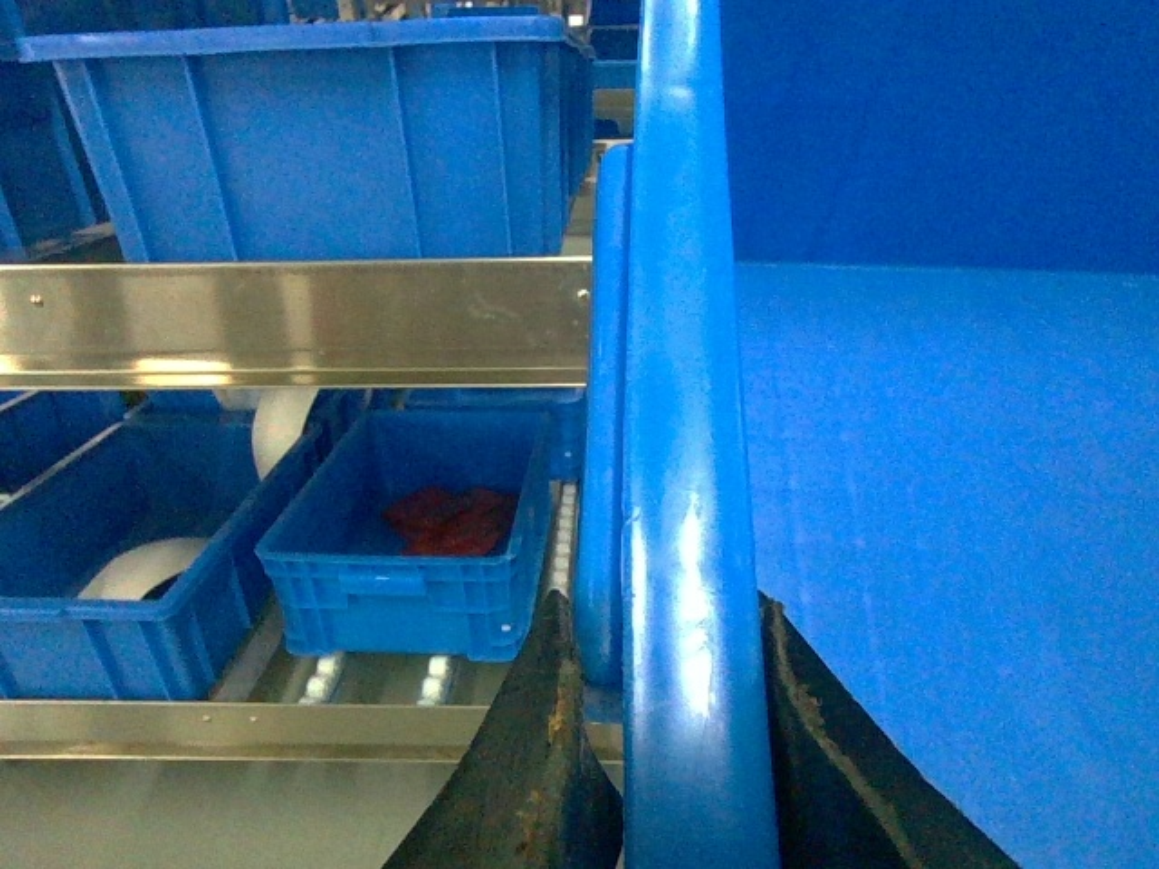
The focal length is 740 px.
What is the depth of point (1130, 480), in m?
0.263
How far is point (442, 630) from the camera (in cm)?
90.1
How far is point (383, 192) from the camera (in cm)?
50.8
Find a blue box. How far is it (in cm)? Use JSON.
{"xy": [364, 140], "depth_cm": 49.1}
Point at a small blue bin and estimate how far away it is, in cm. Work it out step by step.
Position in the image: (352, 596)
Edge pixels: (267, 535), (545, 535)
Size in the image = 545 - 267 = 278 px
Physical size ~ 35.0 cm
Distance from the camera = focal length * physical size / size in the image = 740 * 35.0 / 278 = 93.2 cm
